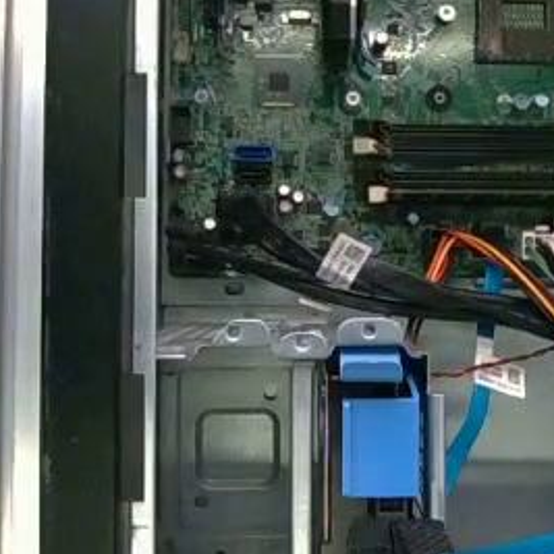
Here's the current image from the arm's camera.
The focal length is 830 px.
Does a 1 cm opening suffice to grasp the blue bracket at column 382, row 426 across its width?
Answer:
No
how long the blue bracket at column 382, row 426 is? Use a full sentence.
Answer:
Measured end to end, the blue bracket at column 382, row 426 is approximately 4.0 cm.
